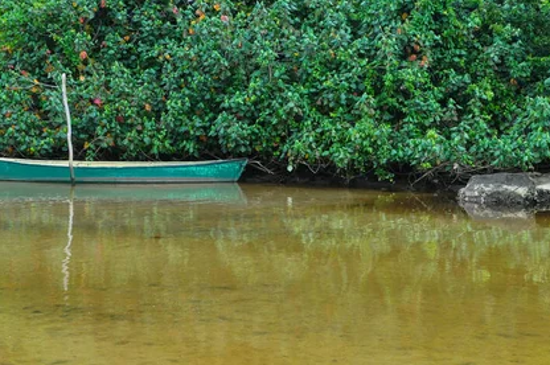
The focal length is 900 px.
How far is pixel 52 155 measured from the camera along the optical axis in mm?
15865

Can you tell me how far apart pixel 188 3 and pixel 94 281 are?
9.38 metres

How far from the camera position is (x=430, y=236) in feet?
33.1

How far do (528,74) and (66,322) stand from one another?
972 centimetres

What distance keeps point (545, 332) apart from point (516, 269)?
2.18m

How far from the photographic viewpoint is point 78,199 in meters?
13.1

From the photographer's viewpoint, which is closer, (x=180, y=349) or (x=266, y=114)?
(x=180, y=349)

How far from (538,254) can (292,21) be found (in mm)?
7391

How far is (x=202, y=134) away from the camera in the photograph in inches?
583

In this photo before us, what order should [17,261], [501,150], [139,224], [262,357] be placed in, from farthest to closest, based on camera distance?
[501,150] → [139,224] → [17,261] → [262,357]

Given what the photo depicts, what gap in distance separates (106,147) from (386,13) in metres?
5.17

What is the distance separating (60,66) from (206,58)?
2.70 meters

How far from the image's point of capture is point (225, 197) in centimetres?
1330

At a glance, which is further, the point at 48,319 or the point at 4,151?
the point at 4,151

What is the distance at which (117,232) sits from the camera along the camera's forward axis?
33.7ft

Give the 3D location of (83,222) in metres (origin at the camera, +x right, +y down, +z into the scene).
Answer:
(-2.30, 0.48, 10.90)

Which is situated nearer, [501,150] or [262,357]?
[262,357]

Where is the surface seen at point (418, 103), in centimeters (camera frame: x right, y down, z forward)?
(221, -121, 1370)

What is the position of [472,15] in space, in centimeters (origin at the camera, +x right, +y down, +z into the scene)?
(316, -267, 1418)

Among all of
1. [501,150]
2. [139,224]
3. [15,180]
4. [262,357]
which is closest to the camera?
[262,357]

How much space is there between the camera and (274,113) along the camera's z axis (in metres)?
14.3

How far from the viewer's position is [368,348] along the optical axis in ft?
19.1

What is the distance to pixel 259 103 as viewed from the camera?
14.5 meters
